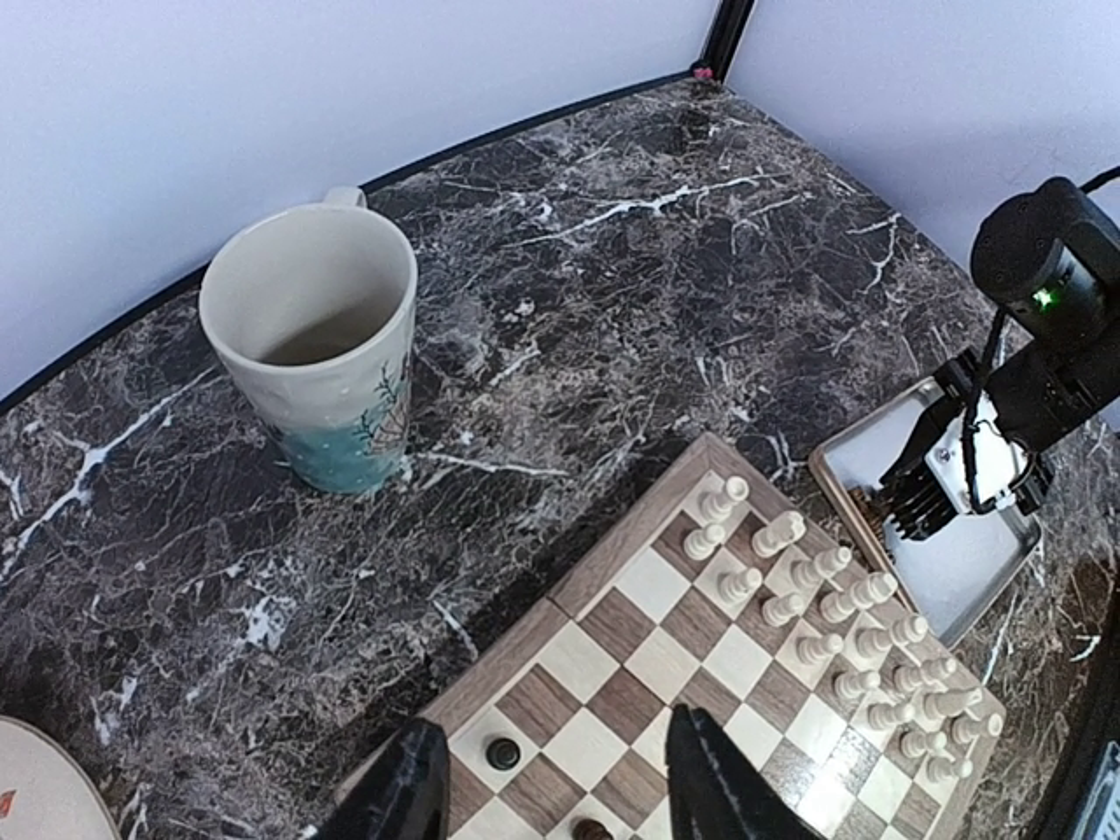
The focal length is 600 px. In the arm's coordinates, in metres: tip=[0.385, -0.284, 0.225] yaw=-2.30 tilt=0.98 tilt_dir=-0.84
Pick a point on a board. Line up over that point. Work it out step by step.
Board: pixel (636, 637)
Spot straight below the gripper: (492, 749)
Gap right in the image ≈ 0.071 m
Gap up in the image ≈ 0.055 m
Image right, in the arm's axes = (cos(yaw), sin(yaw)) = (cos(-2.30), sin(-2.30)) = (-0.666, -0.746)
Image up, in the arm's axes = (-sin(yaw), cos(yaw)) = (0.746, -0.666)
Move = gap right × image right + gap up × image up = 0.071 × (-0.666, -0.746) + 0.055 × (0.746, -0.666) = (-0.006, -0.090) m
Goal = tip + move = (0.385, -0.284) + (-0.006, -0.090) = (0.379, -0.374) m
Length of the move = √((-0.006)² + (-0.090)²) = 0.090 m
Lined up before moving (within 0.02 m)? 0.090 ≥ 0.02, so no
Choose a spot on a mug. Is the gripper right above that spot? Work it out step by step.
Mug: pixel (308, 293)
Spot straight below the gripper: (492, 749)
Gap right in the image ≈ -0.101 m
Gap up in the image ≈ 0.198 m
Image right, in the arm's axes = (cos(yaw), sin(yaw)) = (cos(-2.30), sin(-2.30)) = (-0.666, -0.746)
Image up, in the arm's axes = (-sin(yaw), cos(yaw)) = (0.746, -0.666)
Move = gap right × image right + gap up × image up = -0.101 × (-0.666, -0.746) + 0.198 × (0.746, -0.666) = (0.215, -0.057) m
Goal = tip + move = (0.385, -0.284) + (0.215, -0.057) = (0.600, -0.341) m
Length of the move = √(0.215² + (-0.057)²) = 0.222 m
Lined up (within 0.02 m)? 0.222 ≥ 0.02, so no
